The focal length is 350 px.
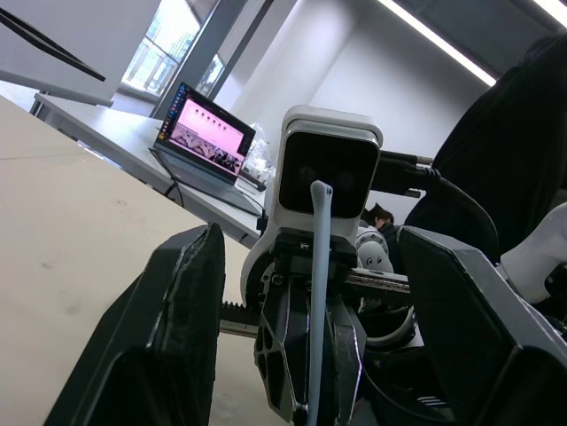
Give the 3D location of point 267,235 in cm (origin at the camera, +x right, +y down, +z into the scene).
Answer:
(-0.6, 1.1, 17.8)

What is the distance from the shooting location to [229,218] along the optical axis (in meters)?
1.04

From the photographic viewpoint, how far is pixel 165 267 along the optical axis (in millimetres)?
67

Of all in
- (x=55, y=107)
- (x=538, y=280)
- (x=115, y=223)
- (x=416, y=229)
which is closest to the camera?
(x=416, y=229)

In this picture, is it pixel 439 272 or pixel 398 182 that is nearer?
pixel 439 272

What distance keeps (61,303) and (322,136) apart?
0.23 m

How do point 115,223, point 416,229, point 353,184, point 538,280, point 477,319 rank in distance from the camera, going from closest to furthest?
point 477,319 → point 416,229 → point 353,184 → point 538,280 → point 115,223

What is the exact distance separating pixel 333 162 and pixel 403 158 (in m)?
0.04

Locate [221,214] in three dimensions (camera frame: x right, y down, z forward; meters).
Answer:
(-0.172, -0.002, 1.033)

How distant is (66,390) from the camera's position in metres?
0.06

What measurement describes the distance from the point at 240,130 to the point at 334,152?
4.510 ft

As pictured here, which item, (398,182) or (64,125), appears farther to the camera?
(64,125)

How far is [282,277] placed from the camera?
15.6cm

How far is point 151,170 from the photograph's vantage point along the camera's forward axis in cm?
97.3

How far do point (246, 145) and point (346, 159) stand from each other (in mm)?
1402

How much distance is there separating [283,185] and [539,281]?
22.5 cm

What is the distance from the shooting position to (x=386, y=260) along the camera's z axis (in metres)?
0.26

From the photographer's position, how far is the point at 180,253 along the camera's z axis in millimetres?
73

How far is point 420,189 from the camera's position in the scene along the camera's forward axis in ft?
0.54

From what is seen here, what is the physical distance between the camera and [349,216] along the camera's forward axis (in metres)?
0.16

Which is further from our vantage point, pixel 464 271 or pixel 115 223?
pixel 115 223

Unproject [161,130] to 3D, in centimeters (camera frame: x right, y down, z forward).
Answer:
(-40.5, -28.9, 118.6)

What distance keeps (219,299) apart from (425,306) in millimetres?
50
